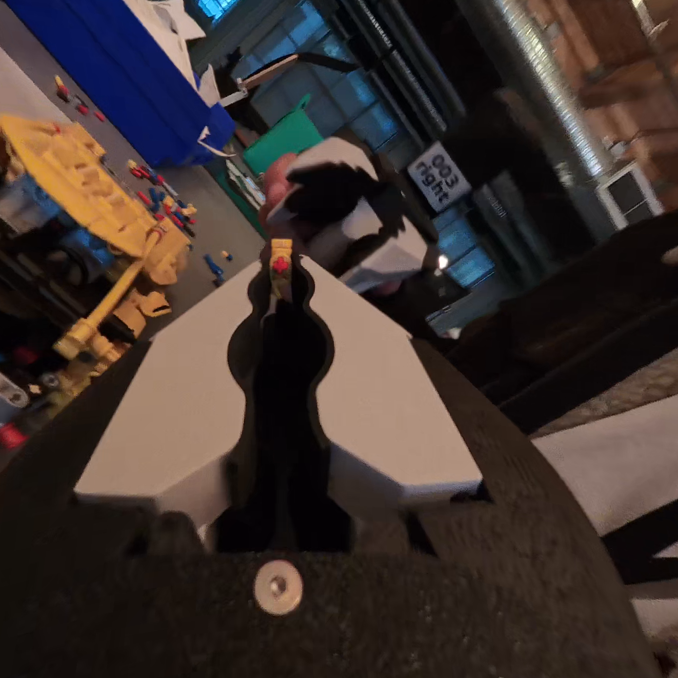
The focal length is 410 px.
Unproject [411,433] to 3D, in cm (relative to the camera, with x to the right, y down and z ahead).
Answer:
(1.2, 1.6, 7.8)

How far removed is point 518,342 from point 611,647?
1.072 ft

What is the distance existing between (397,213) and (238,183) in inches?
30.72

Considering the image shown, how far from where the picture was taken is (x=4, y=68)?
0.945 ft

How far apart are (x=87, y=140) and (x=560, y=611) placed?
0.304 m

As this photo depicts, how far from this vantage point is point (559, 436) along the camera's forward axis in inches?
10.90

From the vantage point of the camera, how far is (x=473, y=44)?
14.410ft

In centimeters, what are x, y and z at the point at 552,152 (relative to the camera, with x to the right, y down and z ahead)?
(185.5, -167.9, 376.5)

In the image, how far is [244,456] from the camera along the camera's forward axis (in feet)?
0.236

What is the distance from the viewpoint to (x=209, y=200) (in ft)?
1.983

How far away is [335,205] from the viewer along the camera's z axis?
0.791 feet

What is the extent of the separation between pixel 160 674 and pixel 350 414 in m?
0.046

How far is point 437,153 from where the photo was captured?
0.911 feet

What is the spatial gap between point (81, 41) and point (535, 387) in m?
0.553

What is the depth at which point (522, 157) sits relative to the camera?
0.253 m

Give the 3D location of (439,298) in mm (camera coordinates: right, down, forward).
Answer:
(548, -251, 2400)

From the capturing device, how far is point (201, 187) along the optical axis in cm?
61.3
